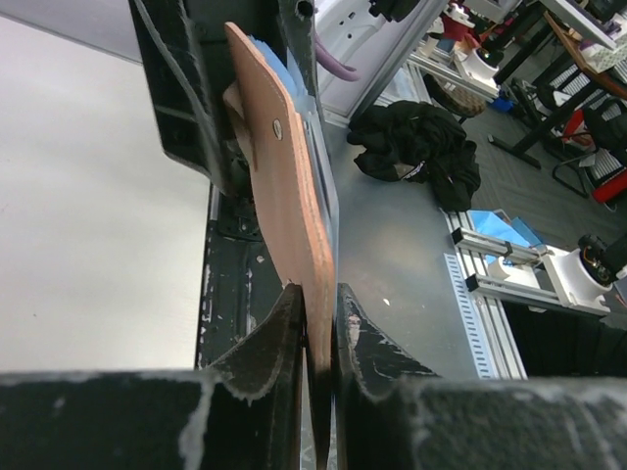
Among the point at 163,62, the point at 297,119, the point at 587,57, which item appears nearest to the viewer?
the point at 297,119

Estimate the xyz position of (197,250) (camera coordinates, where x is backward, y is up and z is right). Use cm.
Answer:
(-58.8, -2.1, -16.0)

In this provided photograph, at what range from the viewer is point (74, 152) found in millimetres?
583

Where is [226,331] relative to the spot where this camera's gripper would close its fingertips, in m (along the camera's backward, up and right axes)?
(-0.392, -0.104, -0.112)

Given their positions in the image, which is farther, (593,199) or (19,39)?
(593,199)

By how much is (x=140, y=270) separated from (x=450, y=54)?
131.8 centimetres

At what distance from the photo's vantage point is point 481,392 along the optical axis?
0.108 feet

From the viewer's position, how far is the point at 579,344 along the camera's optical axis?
1.00m

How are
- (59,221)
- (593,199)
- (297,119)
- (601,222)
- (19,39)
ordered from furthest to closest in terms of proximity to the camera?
1. (593,199)
2. (601,222)
3. (19,39)
4. (59,221)
5. (297,119)

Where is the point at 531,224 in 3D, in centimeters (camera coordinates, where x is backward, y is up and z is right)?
(-306.2, 7.6, 160.1)

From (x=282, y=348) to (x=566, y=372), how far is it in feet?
3.72

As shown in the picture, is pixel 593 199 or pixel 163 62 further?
pixel 593 199

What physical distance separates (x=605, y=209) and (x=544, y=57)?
173.1cm

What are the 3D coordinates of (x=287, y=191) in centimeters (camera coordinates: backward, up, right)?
(-12.8, 1.3, -0.8)

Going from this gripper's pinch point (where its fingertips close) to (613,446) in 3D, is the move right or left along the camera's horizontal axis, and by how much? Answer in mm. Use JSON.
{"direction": "right", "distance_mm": 20}

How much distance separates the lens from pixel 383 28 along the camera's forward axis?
796mm

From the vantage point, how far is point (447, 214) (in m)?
0.93

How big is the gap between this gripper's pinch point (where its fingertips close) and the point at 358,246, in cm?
59.8

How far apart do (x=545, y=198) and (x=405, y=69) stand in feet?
9.02

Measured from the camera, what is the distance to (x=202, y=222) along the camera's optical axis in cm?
62.0

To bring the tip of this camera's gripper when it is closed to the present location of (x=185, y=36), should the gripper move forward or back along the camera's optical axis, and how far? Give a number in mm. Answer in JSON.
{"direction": "forward", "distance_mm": 26}

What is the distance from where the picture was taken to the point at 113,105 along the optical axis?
66.2cm

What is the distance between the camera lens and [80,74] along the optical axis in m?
0.67

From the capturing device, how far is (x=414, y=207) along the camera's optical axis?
2.919 feet

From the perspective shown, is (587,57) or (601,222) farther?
(601,222)

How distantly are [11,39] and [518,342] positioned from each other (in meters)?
1.07

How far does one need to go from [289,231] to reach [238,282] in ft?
1.55
